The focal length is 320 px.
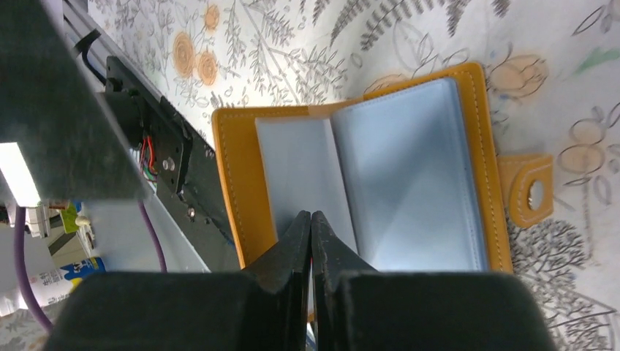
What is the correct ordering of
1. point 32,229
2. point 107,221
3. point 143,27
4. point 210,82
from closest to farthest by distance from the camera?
point 210,82, point 143,27, point 107,221, point 32,229

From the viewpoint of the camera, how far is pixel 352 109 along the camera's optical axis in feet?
0.528

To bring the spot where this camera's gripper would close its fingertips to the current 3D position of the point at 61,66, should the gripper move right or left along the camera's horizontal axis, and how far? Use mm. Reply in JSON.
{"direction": "left", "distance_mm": 49}

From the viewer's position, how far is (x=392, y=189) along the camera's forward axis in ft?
0.508

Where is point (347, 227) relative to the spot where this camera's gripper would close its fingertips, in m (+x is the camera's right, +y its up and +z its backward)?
(0.019, -0.007, -0.021)

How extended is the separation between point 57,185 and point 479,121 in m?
0.142

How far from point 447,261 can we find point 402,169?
0.154 ft

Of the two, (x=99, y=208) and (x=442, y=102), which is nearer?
(x=442, y=102)

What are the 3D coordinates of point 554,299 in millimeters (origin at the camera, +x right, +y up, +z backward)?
(101, -51, -131)

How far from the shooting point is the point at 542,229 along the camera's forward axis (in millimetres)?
129

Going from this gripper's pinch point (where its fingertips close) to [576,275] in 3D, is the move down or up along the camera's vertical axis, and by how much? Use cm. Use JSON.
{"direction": "down", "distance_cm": 2.0}

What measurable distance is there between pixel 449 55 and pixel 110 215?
58.7 centimetres

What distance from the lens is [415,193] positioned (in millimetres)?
148

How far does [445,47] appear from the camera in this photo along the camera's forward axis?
0.140 metres

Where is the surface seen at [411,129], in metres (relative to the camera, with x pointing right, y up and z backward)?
(0.045, 0.023, -0.142)

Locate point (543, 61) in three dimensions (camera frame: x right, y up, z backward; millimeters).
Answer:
(87, 44, -118)

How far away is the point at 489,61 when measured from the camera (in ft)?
0.426

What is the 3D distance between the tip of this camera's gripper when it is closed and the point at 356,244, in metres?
0.040

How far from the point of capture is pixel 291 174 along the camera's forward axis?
143 millimetres

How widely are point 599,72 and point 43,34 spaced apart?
159 mm

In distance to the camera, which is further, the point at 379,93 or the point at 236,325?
the point at 379,93

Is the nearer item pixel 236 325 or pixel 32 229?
pixel 236 325

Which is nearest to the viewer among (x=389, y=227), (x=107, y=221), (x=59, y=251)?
(x=389, y=227)

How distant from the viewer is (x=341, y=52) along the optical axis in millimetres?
176

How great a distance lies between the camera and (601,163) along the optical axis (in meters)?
0.113

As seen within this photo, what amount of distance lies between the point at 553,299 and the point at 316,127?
0.128 metres

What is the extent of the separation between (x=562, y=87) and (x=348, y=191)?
0.329 ft
